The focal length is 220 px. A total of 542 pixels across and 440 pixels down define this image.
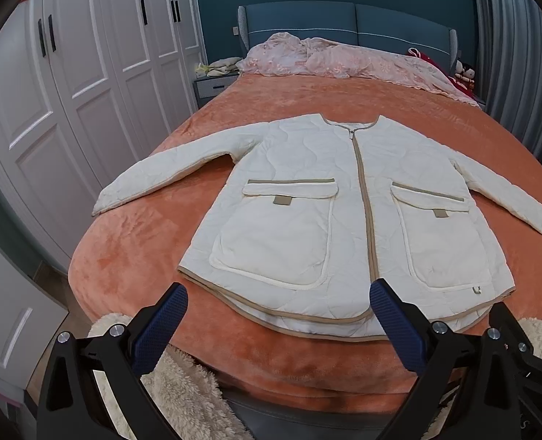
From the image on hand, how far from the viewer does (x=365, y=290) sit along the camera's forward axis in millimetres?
237

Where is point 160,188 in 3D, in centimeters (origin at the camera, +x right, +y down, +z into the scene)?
(-23.9, -6.7, 43.9)

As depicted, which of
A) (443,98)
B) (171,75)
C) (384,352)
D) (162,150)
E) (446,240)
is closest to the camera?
(384,352)

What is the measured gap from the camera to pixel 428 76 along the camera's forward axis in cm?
102.3

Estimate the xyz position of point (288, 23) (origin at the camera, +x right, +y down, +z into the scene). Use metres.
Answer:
(0.122, -1.560, 1.266)

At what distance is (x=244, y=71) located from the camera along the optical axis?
1356 mm

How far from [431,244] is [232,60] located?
6.433 feet

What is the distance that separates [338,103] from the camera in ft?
2.473

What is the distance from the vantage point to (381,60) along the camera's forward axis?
108.8 centimetres

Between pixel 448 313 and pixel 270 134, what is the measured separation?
511 millimetres

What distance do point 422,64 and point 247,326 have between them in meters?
1.843

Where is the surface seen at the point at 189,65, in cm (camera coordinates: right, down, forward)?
(-72.9, -134.2, 152.4)

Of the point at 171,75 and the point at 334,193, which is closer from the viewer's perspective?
the point at 334,193

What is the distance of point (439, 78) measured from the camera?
100.1 centimetres

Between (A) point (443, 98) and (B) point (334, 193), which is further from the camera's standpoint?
(A) point (443, 98)

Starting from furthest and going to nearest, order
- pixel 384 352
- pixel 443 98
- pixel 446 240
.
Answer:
pixel 443 98, pixel 446 240, pixel 384 352

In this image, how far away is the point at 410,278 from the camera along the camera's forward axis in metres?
0.235

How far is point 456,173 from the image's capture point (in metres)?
0.358

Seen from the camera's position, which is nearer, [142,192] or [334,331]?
[334,331]

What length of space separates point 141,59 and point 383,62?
159.1 centimetres

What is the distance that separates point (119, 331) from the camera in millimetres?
65

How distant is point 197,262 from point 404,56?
1.815 m

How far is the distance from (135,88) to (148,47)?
34.1cm
